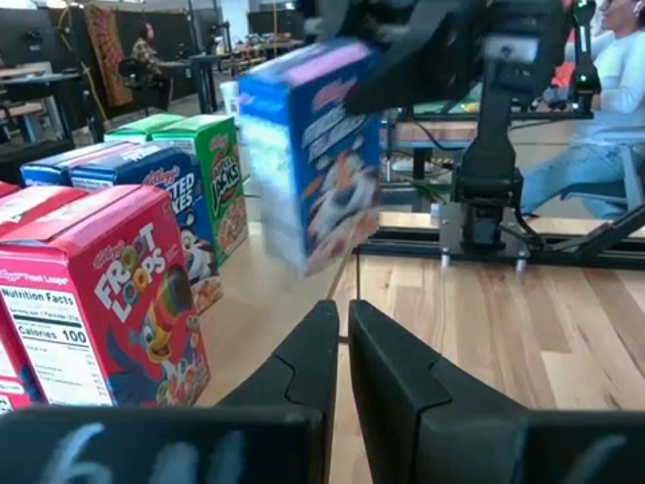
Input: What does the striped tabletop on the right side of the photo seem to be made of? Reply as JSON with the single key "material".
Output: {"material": "wood"}
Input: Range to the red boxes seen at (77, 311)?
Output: 6.3 inches
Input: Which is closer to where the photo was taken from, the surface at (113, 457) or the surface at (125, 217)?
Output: the surface at (113, 457)
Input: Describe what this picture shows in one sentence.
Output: A robot arm holds a blue cereal box above a table where red, blue and green cereal boxes are lined up, with black gripper fingers in the foreground.
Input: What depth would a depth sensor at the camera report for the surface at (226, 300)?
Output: 13.6 inches
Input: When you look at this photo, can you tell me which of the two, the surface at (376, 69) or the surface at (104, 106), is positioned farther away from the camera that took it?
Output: the surface at (104, 106)
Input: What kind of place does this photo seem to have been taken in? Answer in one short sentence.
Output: It looks like an indoor robotics lab or workshop.
